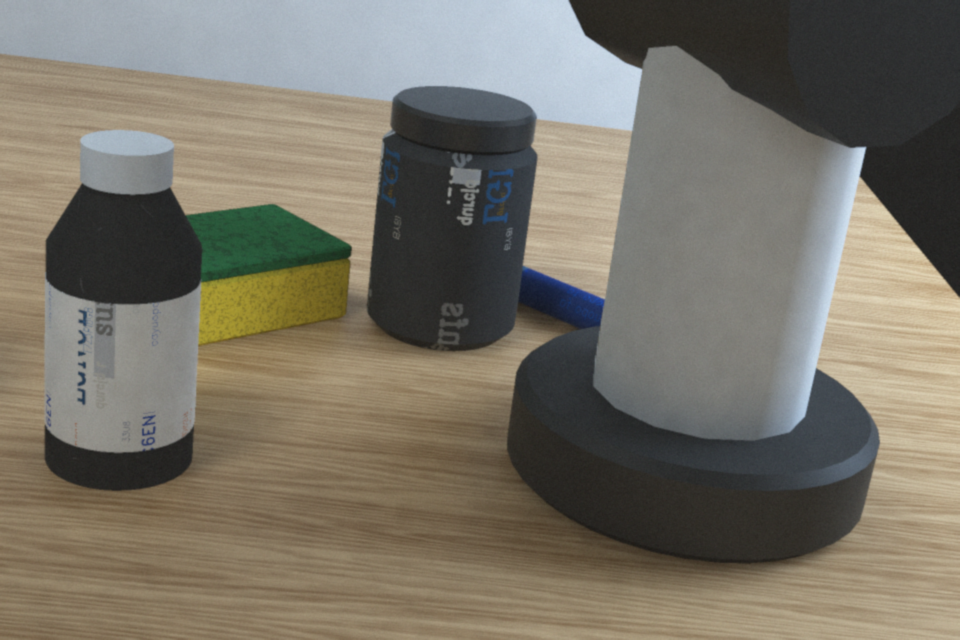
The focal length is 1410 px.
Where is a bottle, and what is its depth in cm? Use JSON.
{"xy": [121, 320], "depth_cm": 46.1}
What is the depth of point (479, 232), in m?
0.61
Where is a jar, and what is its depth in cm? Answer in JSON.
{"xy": [452, 217], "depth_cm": 60.1}
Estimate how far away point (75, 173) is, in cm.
80.6
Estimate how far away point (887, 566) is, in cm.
49.9
